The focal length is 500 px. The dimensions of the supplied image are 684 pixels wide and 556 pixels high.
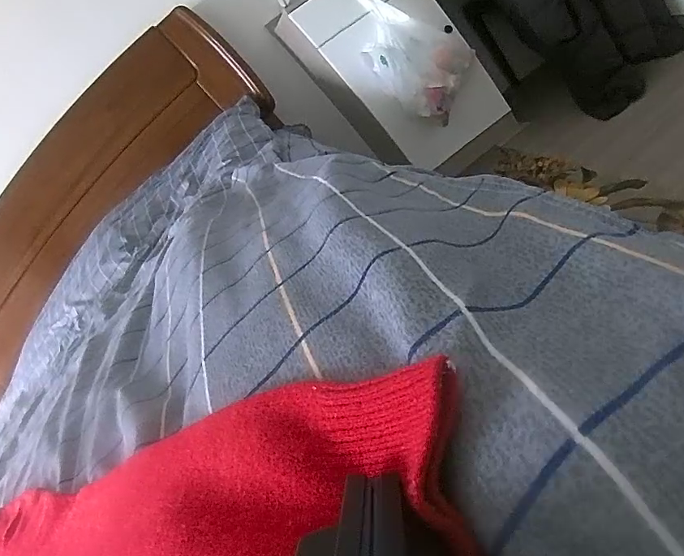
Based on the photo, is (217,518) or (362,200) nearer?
(217,518)

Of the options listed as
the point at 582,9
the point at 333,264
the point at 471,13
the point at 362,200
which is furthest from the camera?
the point at 471,13

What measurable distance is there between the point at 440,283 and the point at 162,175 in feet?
5.021

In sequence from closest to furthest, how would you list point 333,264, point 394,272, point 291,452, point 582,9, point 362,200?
point 291,452, point 394,272, point 333,264, point 362,200, point 582,9

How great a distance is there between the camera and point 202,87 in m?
1.657

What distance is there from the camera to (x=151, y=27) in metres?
1.608

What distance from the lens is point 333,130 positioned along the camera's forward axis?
6.218 ft

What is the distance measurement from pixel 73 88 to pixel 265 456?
1.985 m

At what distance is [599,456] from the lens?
0.084 metres

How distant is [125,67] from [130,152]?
0.327 metres

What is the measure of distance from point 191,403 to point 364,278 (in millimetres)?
94

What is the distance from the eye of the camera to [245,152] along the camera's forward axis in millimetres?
1242

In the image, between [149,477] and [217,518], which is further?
[149,477]

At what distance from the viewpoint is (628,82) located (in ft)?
4.130

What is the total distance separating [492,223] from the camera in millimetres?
180

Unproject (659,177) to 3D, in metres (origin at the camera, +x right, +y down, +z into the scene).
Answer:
(0.718, -0.262, 0.977)

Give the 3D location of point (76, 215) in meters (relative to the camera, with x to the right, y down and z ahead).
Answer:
(-0.977, -0.263, 1.665)

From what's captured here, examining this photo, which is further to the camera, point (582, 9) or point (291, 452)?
point (582, 9)

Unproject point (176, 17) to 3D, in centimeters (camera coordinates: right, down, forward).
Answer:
(-60.1, -96.1, 157.5)

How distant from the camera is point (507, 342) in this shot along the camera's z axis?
121mm

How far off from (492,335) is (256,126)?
1356 millimetres

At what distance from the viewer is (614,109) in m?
1.287

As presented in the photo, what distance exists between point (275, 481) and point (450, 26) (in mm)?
1561
